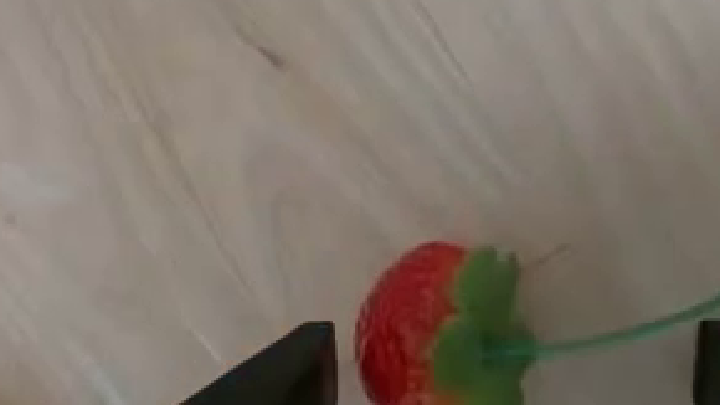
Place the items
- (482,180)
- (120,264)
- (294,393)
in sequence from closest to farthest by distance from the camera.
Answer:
(294,393) → (482,180) → (120,264)

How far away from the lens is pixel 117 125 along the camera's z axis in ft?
0.41

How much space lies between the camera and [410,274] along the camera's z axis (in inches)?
3.97

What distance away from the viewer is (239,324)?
0.400 ft

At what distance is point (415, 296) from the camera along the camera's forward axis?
99 millimetres

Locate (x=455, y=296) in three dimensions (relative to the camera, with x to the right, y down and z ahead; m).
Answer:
(0.012, 0.012, 0.099)

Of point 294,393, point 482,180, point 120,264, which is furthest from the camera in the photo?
point 120,264

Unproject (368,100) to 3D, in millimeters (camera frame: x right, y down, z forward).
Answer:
(1, -14, 111)

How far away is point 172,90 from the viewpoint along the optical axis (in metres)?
0.12

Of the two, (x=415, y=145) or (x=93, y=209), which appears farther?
(x=93, y=209)

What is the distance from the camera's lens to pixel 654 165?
98 mm

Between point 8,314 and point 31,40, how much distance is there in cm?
4.5

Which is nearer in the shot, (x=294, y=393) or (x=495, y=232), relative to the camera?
(x=294, y=393)

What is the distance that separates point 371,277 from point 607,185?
3.5cm

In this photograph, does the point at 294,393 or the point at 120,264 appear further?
the point at 120,264

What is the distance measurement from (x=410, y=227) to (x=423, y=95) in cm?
1.8

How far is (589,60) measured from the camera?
0.10 meters

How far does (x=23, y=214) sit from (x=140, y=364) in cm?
3.1

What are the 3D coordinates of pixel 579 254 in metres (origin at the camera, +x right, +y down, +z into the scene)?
(0.029, 0.007, 0.102)

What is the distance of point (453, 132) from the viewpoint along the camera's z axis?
0.11 m

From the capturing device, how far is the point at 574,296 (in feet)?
0.34
